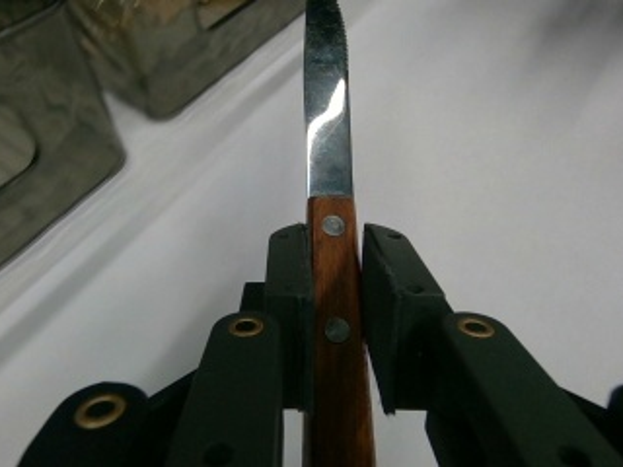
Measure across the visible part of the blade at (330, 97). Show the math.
Actual span ≈ 1.3 cm
Opposite edges: (304, 99), (347, 97)
Apparent span = sqrt((347 - 304)^2 + (99 - 97)^2) = 43 px
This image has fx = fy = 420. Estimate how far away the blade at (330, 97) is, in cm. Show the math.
Distance = focal length * actual span / apparent span = 420 * 1.3 / 43 = 12.7 cm
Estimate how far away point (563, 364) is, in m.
0.157
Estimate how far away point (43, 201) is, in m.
0.166
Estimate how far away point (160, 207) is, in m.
0.185
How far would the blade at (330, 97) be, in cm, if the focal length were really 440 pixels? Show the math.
Distance = focal length * actual span / apparent span = 440 * 1.3 / 43 = 13.3 cm
